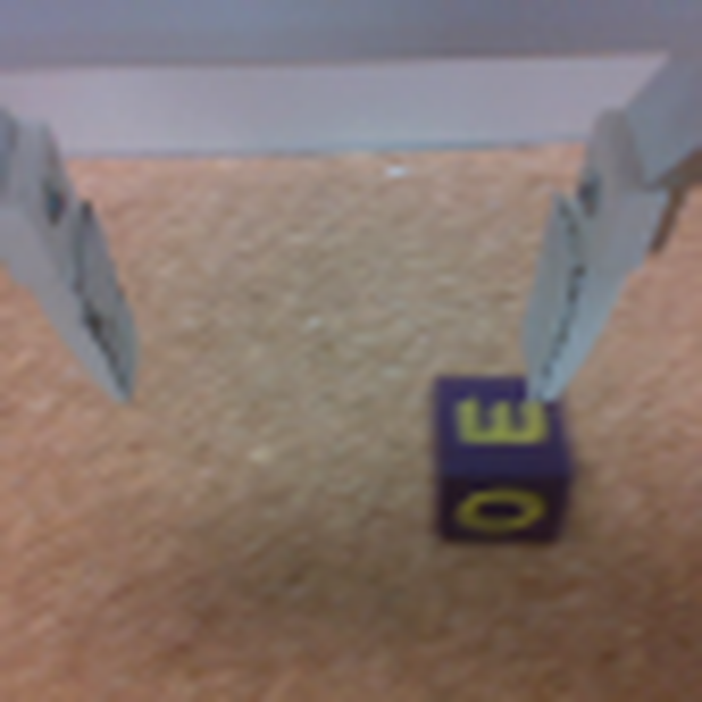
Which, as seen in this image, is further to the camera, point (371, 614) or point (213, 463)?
point (213, 463)

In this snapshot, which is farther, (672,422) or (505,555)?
(672,422)

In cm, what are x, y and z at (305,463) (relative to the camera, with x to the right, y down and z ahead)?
(-1.7, 3.4, 27.0)

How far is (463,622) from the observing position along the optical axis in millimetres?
234

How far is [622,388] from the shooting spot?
0.287 m

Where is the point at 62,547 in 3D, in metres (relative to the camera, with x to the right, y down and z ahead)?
(-0.085, 0.056, 0.253)

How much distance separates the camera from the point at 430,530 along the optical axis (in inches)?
9.95

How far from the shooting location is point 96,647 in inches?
9.14

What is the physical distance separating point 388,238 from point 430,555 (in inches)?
5.49

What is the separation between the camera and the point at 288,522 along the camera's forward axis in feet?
0.840

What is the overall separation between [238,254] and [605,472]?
159 mm

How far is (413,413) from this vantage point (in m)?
0.282

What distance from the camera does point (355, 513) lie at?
0.258 metres

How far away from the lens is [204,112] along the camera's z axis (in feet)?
1.239

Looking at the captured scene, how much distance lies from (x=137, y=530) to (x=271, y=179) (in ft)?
0.563

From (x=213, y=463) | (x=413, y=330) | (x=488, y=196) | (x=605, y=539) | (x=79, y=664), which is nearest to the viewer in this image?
(x=79, y=664)

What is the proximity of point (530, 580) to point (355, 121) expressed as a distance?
0.717 ft

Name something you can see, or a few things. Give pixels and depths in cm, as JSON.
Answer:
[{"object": "purple block", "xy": [497, 463], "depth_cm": 23.1}]
